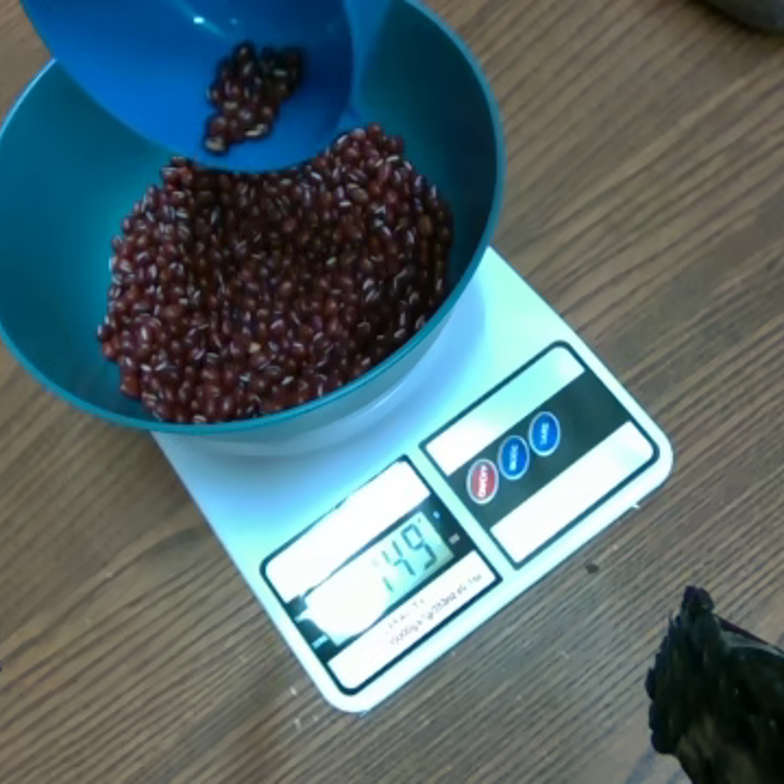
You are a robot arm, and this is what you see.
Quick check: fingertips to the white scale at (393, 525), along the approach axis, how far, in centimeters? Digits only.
13.8
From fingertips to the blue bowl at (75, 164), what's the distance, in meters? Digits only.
0.224
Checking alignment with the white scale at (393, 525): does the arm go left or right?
right
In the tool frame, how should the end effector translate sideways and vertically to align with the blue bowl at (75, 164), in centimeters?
left: 9.6 / up: 3.4
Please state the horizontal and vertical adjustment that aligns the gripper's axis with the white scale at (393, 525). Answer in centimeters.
right: 2.1 / down: 8.3
